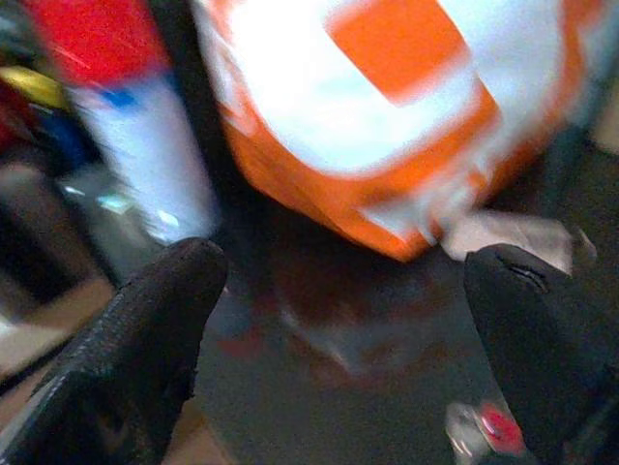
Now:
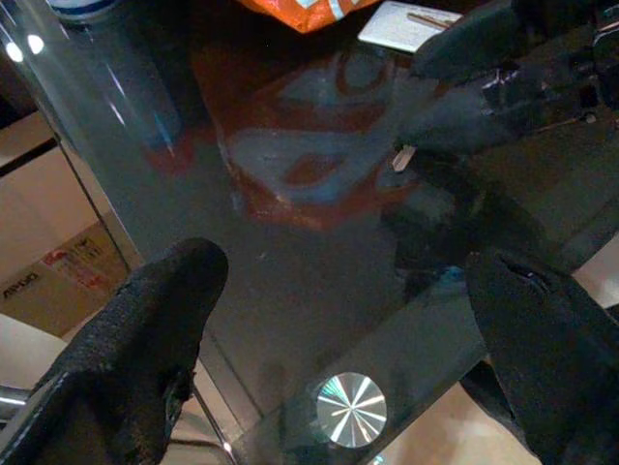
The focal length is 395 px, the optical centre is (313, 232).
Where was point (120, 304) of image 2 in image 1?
on the gripper
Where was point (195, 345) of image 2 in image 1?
on the gripper
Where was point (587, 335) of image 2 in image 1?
on the gripper
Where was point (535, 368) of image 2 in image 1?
on the gripper
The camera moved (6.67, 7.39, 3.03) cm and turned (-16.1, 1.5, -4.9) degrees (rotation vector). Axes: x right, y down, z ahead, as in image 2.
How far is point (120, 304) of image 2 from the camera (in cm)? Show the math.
In image 1: it moves with the camera, so can't triangulate
Depth ≈ 6.8 cm
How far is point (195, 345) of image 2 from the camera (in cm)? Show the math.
In image 1: it moves with the camera, so can't triangulate
Depth ≈ 8.2 cm
